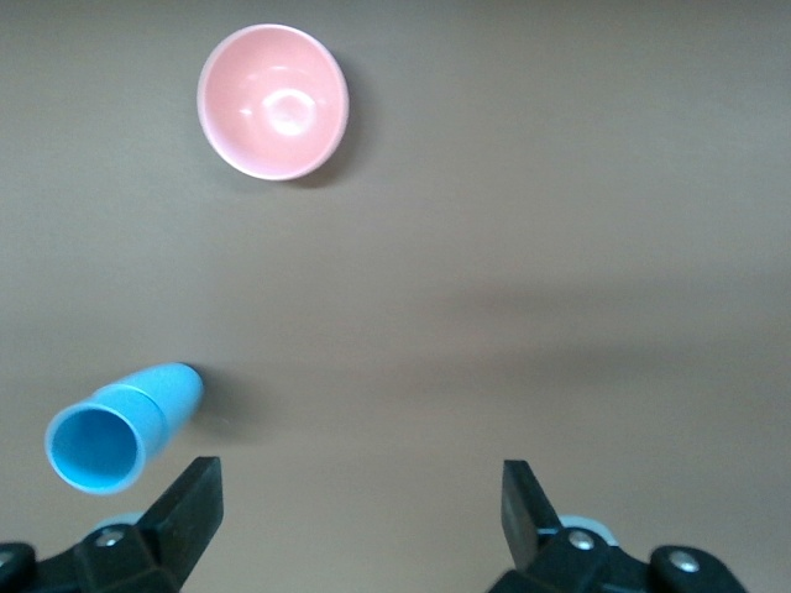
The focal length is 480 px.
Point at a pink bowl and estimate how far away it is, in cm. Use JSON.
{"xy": [273, 93], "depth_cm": 46.8}
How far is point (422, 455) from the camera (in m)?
0.549
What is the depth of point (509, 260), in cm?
50.5
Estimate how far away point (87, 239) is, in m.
0.517
